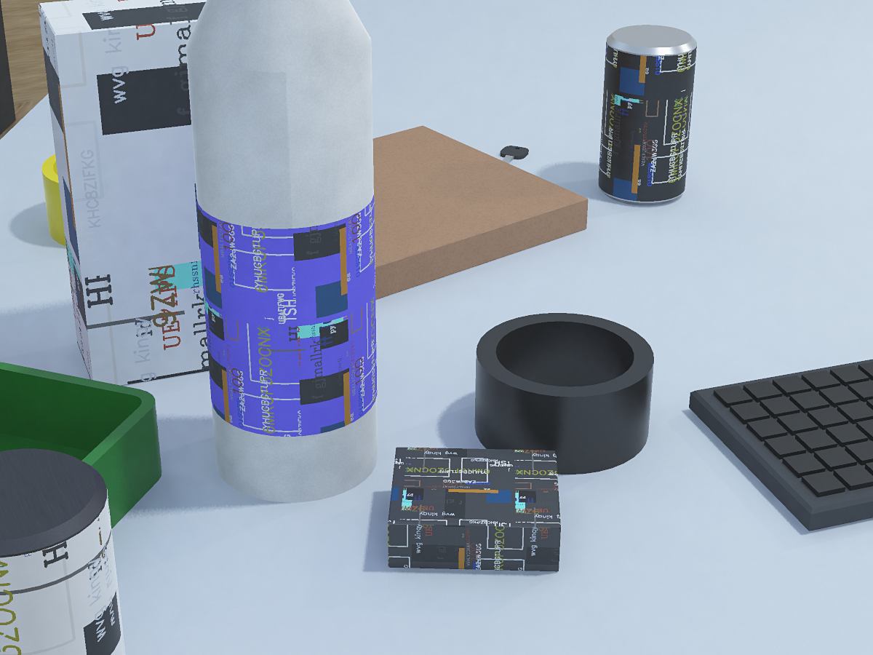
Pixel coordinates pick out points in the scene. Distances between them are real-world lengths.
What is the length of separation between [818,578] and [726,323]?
0.888ft

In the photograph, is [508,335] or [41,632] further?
[508,335]

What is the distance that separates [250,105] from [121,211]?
0.612ft

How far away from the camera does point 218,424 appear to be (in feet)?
2.64

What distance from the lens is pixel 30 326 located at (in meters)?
0.98

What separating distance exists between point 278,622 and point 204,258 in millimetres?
183

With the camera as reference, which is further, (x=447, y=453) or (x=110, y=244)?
(x=110, y=244)

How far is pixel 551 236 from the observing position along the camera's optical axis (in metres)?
1.10

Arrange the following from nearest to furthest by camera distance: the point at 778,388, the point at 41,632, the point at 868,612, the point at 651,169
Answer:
the point at 41,632, the point at 868,612, the point at 778,388, the point at 651,169

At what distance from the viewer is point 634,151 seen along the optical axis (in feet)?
3.72

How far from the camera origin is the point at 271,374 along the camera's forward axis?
30.19 inches

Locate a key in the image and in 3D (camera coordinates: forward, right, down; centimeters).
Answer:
(513, 153), at (124.5, 6.3, -14.1)

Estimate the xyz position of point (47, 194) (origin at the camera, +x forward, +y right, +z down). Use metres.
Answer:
(1.082, -0.273, -0.093)

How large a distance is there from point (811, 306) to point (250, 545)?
1.417 feet

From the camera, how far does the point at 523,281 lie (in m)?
1.04

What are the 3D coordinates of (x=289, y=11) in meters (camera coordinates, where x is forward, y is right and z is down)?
(0.696, -0.066, -0.143)

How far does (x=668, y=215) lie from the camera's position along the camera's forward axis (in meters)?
1.14

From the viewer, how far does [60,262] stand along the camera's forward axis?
3.488 feet
